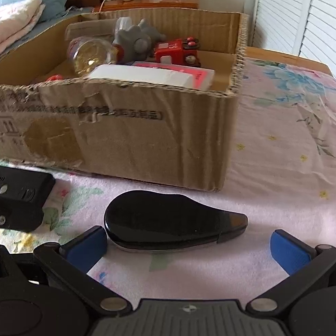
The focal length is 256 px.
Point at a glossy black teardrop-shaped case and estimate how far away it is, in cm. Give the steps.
Pixel: (171, 218)
Opposite edges: (103, 218), (246, 226)
Size in the image = √((246 - 103)² + (226 - 218)²) = 143 px
Real size ≈ 8.5 cm
Distance = focal length · real size / size in the image = 256 · 8.5 / 143 = 15.2 cm
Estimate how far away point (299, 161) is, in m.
0.20
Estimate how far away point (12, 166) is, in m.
0.19
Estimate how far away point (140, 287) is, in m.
0.13
